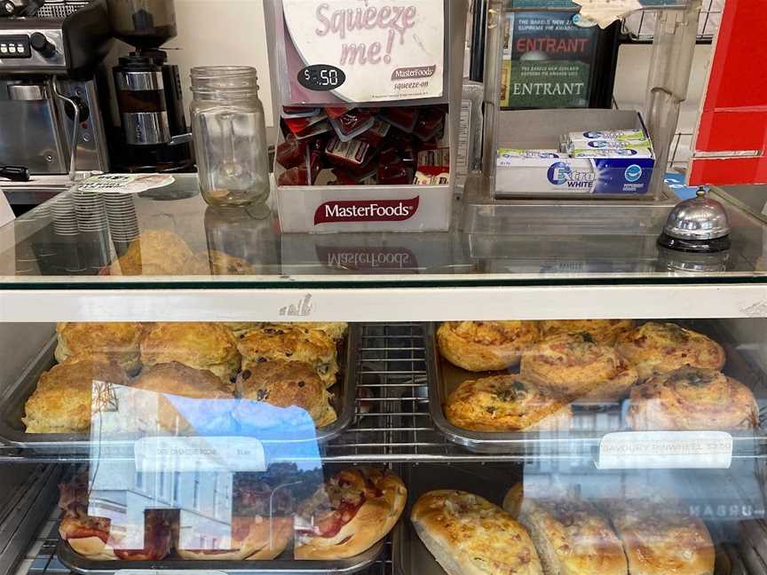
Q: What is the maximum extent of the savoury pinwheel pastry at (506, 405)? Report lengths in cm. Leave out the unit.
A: 10.8
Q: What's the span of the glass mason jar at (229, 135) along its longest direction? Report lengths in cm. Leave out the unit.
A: 11.5
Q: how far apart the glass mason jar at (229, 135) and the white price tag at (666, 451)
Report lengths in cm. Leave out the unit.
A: 45.0
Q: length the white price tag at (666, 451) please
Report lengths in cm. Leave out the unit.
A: 11.0
